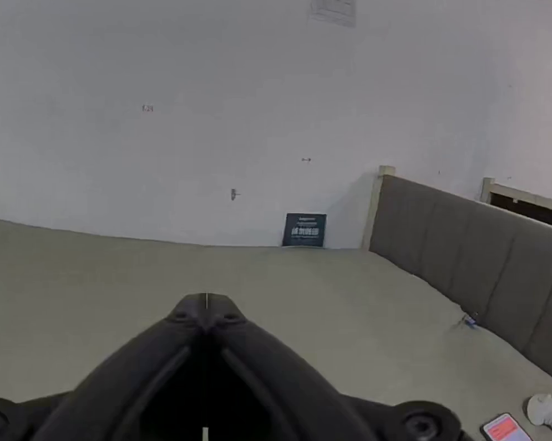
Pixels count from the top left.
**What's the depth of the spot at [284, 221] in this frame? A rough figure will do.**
125 cm

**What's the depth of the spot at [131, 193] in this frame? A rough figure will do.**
103 cm

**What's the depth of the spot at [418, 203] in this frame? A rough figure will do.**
103 cm

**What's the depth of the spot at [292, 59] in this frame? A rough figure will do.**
107 cm

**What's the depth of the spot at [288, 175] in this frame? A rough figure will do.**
120 cm

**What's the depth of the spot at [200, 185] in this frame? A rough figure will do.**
110 cm

